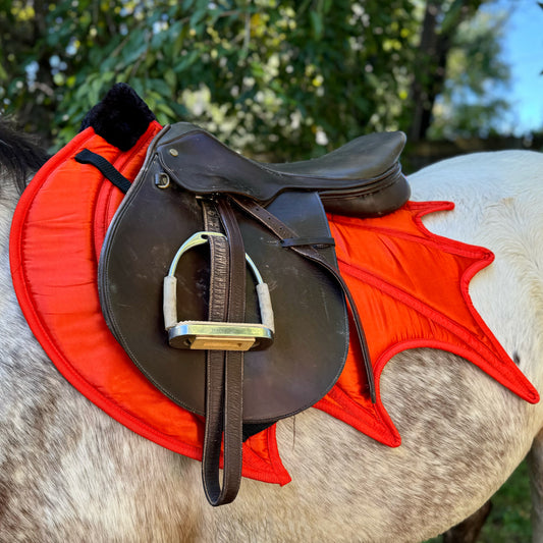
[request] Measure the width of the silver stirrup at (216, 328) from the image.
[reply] 149 mm.
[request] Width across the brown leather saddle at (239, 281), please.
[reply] 508 mm.
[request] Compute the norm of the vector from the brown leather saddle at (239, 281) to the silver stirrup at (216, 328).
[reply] 94 mm.
